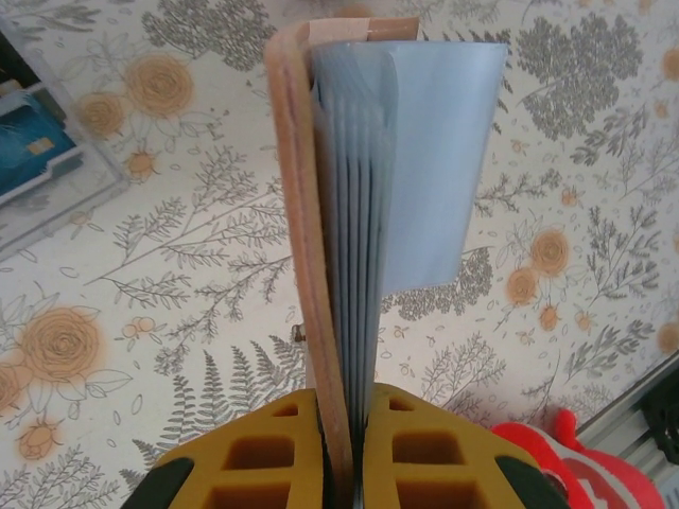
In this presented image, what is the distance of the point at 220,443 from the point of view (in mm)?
68

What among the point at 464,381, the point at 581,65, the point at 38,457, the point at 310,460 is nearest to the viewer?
the point at 310,460

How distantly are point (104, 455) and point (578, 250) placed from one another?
0.392 meters

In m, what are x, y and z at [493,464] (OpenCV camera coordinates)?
(0.023, 0.031, 0.060)

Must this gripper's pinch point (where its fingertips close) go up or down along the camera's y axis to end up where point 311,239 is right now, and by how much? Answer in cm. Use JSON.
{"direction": "up", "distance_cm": 3.7}

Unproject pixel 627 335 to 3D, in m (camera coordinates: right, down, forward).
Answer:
(0.266, 0.074, 0.376)

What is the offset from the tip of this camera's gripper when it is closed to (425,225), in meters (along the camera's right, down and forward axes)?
(0.033, -0.046, 0.066)

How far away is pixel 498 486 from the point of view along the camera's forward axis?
0.181 feet

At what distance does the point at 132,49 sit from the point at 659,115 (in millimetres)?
460

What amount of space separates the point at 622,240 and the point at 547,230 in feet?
0.277

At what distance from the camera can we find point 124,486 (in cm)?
25.6

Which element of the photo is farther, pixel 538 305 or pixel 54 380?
pixel 538 305

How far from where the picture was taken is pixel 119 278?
259 mm

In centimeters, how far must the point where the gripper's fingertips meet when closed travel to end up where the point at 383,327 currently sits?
21.8

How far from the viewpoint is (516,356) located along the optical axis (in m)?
0.340

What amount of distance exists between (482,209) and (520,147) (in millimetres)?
66

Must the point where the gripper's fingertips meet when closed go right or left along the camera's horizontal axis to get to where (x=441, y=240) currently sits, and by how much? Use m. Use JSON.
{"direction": "right", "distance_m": 0.041}

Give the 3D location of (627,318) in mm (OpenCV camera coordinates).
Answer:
(266, 58, 377)

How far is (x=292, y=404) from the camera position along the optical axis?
0.270ft

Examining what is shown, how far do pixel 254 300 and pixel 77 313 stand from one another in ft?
0.348

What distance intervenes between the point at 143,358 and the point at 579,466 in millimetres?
294

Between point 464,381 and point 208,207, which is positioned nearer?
point 208,207

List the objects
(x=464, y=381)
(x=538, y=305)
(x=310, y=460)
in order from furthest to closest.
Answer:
(x=538, y=305)
(x=464, y=381)
(x=310, y=460)

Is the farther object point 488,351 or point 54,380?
point 488,351

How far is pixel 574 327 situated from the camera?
14.12 inches

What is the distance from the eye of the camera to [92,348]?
253mm

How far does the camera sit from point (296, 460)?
63 millimetres
